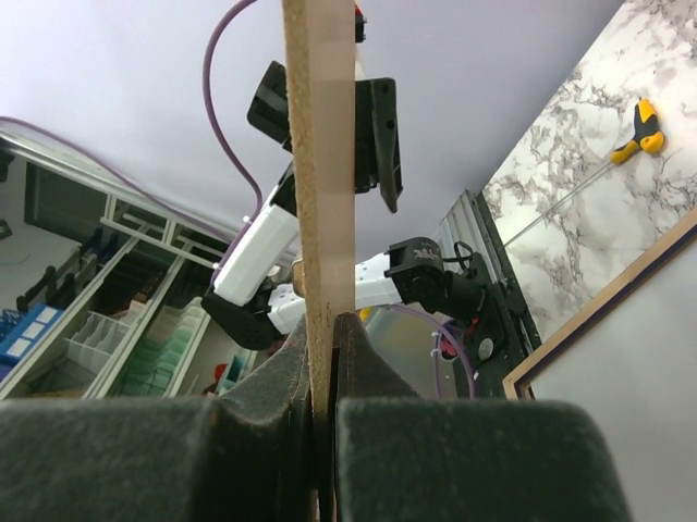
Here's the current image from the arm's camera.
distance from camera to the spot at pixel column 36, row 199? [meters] 2.690 meters
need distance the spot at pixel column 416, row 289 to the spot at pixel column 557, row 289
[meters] 0.172 meters
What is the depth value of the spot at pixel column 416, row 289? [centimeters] 57.4 centimeters
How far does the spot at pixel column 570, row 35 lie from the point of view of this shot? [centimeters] 66.7 centimeters
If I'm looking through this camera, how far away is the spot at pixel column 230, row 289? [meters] 0.592 meters
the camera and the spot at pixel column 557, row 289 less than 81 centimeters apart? yes
